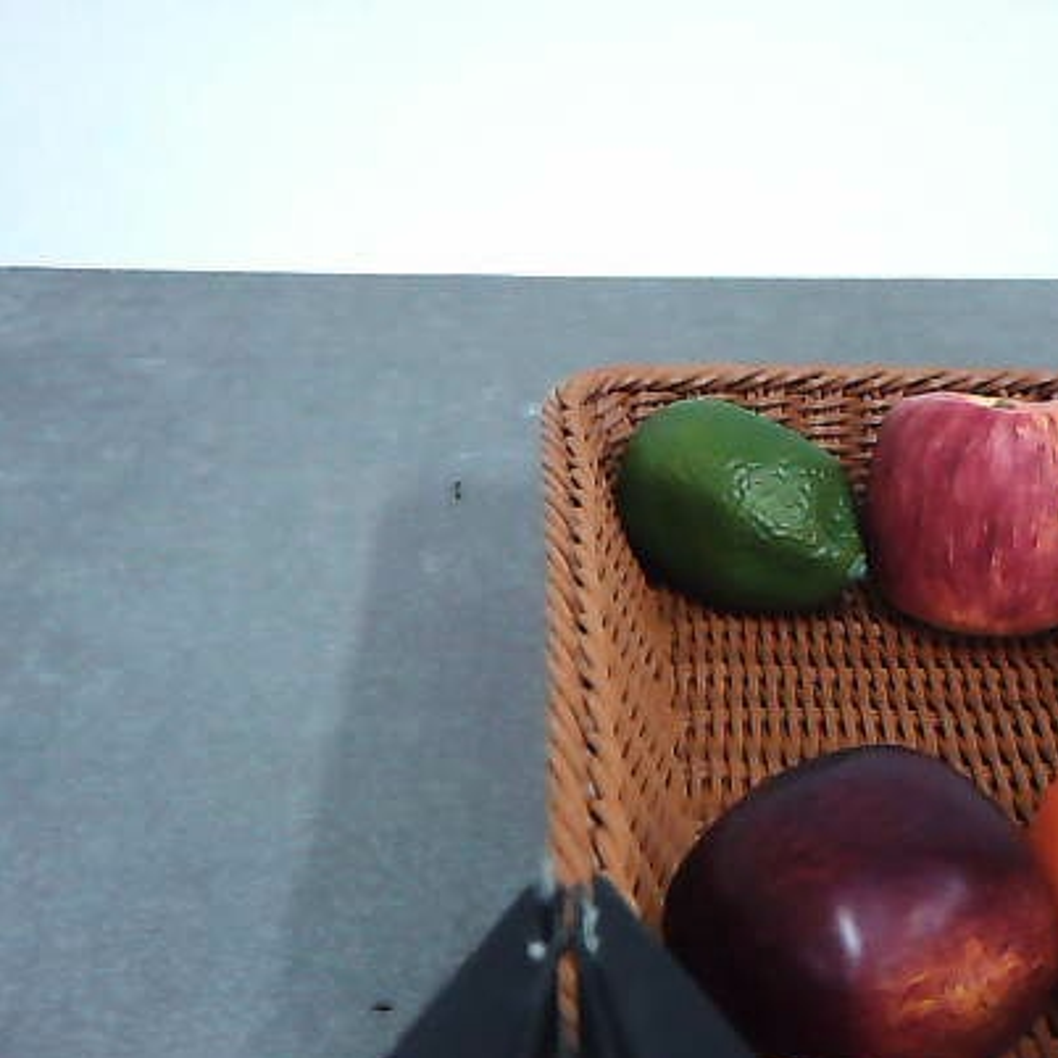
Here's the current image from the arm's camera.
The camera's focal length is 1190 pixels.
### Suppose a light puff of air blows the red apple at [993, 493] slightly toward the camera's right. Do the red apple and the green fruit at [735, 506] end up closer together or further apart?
Further apart.

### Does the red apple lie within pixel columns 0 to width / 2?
No.

